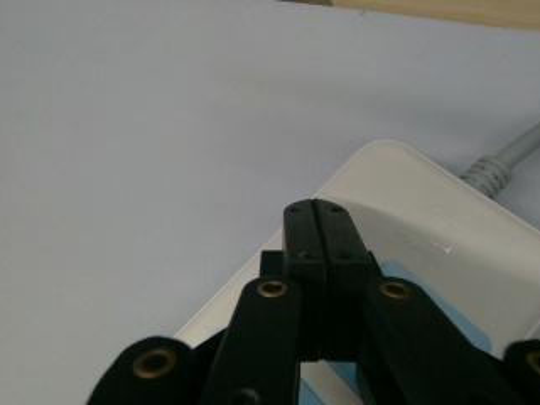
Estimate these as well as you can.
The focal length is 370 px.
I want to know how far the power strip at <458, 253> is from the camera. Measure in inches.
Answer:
4.1 inches.
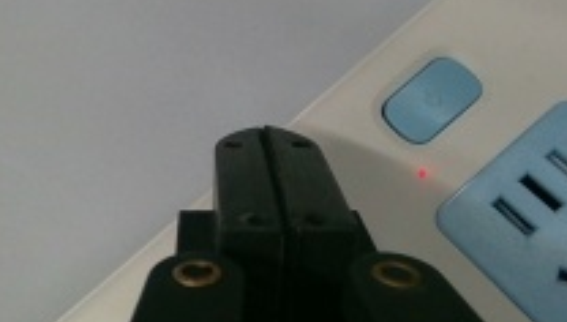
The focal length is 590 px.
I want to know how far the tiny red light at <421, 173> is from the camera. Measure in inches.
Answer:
4.4 inches.
